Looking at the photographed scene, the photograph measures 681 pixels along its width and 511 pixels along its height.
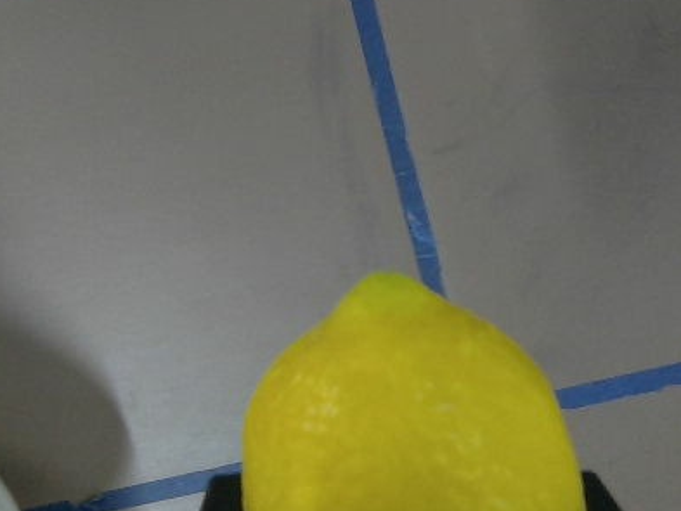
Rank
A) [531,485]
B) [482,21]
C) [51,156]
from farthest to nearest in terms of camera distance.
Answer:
[51,156] > [482,21] > [531,485]

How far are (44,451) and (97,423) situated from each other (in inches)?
1.18

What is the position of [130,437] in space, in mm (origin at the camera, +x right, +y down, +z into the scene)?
(-96, 83, 374)

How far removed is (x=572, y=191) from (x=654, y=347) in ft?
0.252

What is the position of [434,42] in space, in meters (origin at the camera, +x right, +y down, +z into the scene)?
(0.039, -0.090, 0.336)

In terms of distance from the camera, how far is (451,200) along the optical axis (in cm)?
34.6

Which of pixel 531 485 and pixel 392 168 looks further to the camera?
pixel 392 168

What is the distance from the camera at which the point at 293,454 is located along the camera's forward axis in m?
0.130

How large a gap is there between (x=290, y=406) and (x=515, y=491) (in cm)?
3.8

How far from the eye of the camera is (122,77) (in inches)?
13.68

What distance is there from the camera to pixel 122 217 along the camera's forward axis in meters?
0.357

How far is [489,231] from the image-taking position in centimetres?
34.7

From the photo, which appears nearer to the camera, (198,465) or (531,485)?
(531,485)

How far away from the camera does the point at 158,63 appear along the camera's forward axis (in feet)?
1.133

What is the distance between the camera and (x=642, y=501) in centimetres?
36.1

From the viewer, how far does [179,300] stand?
362 mm

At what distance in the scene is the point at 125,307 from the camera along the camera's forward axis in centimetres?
36.4

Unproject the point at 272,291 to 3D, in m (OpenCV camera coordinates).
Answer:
(-0.030, 0.016, 0.358)

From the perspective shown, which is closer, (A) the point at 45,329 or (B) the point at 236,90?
(B) the point at 236,90

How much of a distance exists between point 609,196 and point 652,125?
0.112 ft

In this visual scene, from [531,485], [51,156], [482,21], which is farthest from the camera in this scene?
[51,156]

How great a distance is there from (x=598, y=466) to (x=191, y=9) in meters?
0.267

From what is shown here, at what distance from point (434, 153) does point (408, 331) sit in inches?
8.45
